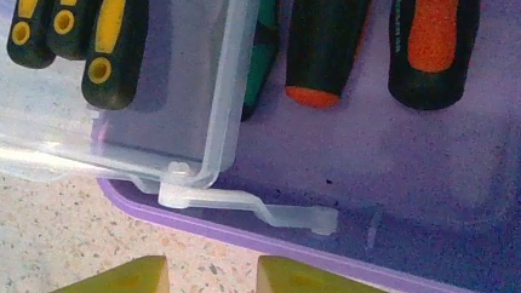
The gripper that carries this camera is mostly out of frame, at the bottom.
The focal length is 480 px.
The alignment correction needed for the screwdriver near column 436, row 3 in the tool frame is 3.2 in to the right and 1.2 in up.
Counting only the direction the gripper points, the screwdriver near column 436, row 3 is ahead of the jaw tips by 3.9 in.
